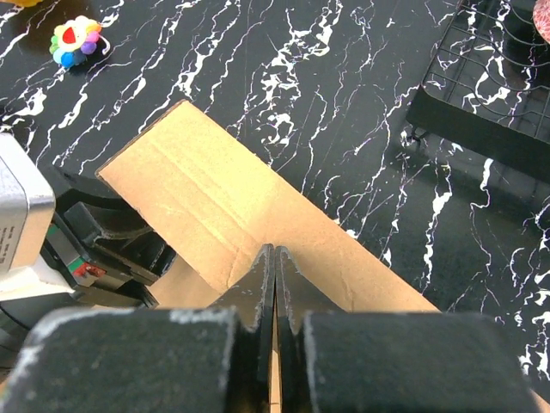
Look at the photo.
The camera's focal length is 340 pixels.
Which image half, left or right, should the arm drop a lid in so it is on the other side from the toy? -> Right
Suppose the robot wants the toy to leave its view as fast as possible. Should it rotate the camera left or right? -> Right
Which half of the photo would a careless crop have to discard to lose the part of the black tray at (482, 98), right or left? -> Right
